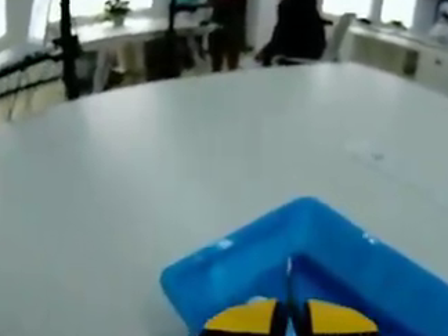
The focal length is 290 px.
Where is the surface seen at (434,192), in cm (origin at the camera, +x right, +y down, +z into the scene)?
(25.3, 3.4, 28.8)

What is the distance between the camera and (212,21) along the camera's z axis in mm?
2156

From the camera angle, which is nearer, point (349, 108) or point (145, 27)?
point (349, 108)

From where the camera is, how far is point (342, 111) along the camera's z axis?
1.659ft

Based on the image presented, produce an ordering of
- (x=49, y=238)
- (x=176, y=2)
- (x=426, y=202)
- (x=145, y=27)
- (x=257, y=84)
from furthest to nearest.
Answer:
(x=145, y=27), (x=176, y=2), (x=257, y=84), (x=426, y=202), (x=49, y=238)

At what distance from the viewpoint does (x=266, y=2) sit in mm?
3471

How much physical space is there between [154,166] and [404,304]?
0.966 ft

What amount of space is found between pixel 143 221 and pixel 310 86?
20.09 inches

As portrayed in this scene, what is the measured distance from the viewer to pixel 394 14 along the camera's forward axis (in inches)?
179.44

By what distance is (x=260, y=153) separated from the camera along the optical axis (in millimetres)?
374

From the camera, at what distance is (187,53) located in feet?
6.996

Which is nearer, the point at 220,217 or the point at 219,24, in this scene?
the point at 220,217

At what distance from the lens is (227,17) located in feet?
7.141

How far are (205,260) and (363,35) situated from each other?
3304 millimetres

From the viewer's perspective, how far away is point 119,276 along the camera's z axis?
21.4 cm

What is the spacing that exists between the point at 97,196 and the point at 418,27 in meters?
6.438

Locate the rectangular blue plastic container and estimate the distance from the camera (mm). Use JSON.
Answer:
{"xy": [425, 325], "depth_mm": 137}

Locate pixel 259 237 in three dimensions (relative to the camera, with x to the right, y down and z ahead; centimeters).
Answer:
(2.2, 4.6, 19.1)
